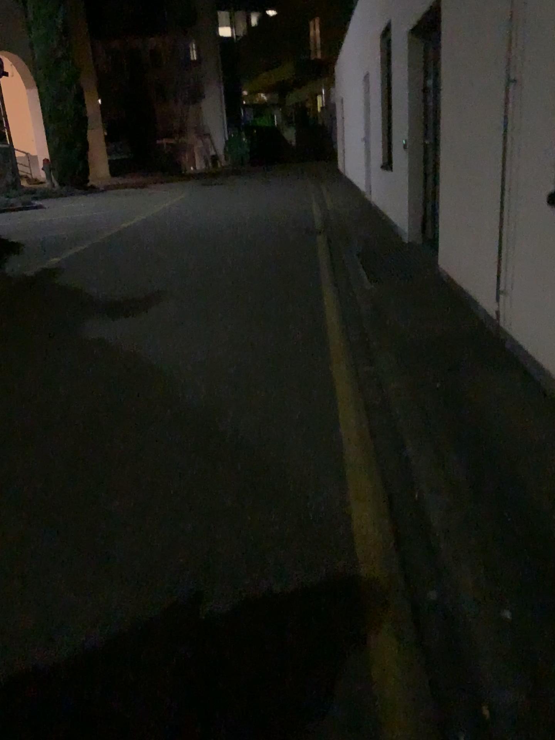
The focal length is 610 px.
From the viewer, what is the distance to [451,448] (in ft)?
8.68

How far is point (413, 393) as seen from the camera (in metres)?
3.25

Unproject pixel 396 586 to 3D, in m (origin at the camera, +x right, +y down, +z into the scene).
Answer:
(0.38, 0.71, 1.93)

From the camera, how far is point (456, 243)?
179 inches

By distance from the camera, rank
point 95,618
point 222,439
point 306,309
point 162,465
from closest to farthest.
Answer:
point 95,618 < point 162,465 < point 222,439 < point 306,309

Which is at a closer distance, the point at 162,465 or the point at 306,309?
the point at 162,465

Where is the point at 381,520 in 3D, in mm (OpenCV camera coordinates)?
(386, 581, 2244)

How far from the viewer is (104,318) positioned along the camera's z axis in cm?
488

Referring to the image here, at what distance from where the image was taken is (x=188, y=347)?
420 centimetres

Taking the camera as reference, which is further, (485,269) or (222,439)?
(485,269)

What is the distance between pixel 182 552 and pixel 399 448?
43.5 inches

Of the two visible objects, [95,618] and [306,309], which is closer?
[95,618]

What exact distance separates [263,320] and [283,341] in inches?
19.6

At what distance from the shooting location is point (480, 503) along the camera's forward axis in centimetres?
224

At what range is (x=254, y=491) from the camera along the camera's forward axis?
2463 millimetres

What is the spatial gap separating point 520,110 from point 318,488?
7.01 feet

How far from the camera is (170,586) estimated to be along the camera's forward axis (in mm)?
1950

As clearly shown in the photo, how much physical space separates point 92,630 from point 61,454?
3.98ft

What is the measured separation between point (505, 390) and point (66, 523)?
7.10 ft

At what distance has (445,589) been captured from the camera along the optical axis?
1.84 meters

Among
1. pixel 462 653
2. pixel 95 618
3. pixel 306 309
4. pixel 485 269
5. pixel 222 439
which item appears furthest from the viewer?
pixel 306 309

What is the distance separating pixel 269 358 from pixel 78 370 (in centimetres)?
121

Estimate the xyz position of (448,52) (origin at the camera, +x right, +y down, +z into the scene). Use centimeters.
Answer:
(118, -213, 420)
